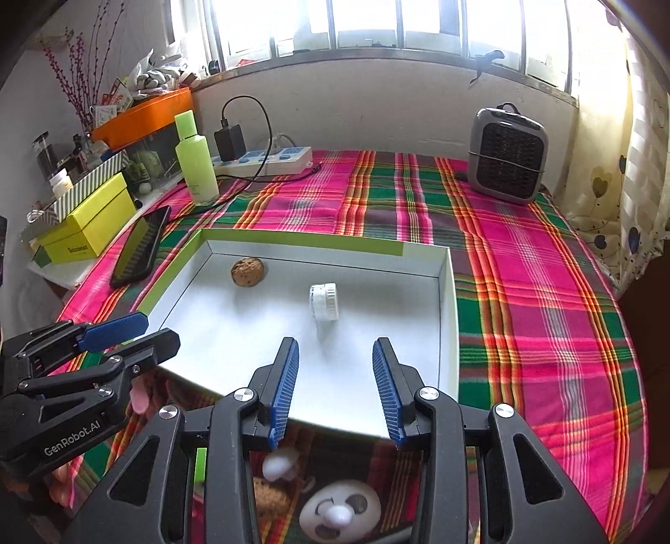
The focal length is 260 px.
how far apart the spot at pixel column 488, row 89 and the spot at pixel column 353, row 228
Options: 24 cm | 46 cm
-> 46 cm
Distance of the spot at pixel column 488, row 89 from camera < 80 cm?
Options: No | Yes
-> Yes
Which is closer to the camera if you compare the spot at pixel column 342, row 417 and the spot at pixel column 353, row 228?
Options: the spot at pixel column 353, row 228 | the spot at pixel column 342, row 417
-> the spot at pixel column 342, row 417
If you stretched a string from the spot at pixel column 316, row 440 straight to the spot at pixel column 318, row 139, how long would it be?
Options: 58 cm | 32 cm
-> 58 cm
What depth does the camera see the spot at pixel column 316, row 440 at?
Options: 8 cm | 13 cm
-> 13 cm
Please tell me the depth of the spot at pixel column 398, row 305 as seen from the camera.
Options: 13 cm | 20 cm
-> 20 cm
